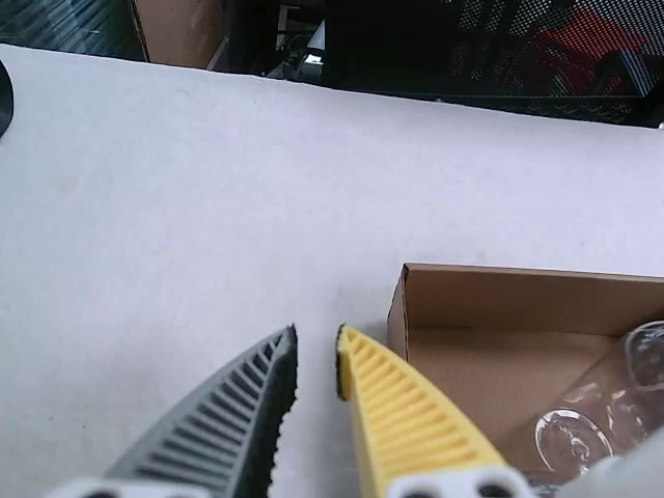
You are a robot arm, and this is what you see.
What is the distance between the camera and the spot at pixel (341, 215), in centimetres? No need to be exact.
~34 centimetres

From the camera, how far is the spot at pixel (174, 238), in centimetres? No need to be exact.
~31 centimetres

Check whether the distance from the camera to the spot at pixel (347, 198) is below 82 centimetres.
yes

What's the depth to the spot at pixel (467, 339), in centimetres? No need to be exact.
~28 centimetres

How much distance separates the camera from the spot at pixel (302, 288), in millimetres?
~301 millimetres

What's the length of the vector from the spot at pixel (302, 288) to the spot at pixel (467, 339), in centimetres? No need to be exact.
~11 centimetres

